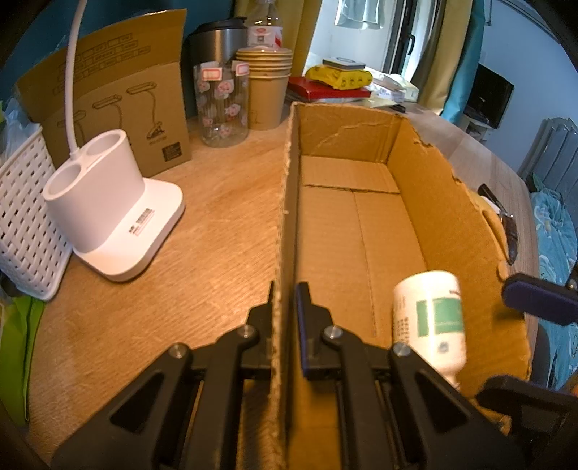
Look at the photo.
Find a bottle and give the pixel.
(431, 322)
what is distance between pixel (205, 112) and pixel (322, 421)
(in cm)
29.4 cm
